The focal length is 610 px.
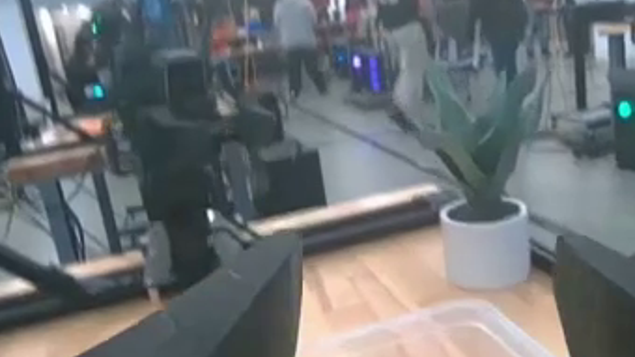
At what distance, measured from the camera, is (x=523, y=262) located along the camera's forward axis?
635 mm

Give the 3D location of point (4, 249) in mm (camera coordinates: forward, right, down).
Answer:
(734, -358, 81)

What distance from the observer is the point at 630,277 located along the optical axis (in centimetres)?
8.3

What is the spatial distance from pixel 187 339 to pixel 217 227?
0.74 metres

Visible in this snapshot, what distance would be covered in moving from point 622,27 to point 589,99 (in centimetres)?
76.3

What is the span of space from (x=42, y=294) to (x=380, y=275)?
0.41 metres

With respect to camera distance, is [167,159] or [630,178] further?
[630,178]

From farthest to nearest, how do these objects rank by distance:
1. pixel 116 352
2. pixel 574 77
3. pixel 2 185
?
1. pixel 574 77
2. pixel 2 185
3. pixel 116 352

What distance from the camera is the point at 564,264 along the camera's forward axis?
99mm

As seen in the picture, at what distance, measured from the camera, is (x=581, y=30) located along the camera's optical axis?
3752 mm

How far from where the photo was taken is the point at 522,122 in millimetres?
582

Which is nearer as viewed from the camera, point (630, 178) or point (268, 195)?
point (268, 195)

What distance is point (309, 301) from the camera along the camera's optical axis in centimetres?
67.9

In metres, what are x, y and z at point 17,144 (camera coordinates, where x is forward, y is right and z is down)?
(2.103, -0.986, -0.113)

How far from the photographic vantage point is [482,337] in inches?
18.14

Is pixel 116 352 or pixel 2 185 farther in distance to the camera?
pixel 2 185

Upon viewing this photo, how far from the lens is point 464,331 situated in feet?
1.54

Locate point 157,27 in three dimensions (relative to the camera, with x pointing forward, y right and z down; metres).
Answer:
(0.663, -0.168, -0.162)

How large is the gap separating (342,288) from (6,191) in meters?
1.70

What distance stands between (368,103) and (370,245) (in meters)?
4.44

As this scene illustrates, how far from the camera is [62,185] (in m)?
1.93

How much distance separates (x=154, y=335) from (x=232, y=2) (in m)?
5.12

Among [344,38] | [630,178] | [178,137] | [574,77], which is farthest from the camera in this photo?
[344,38]
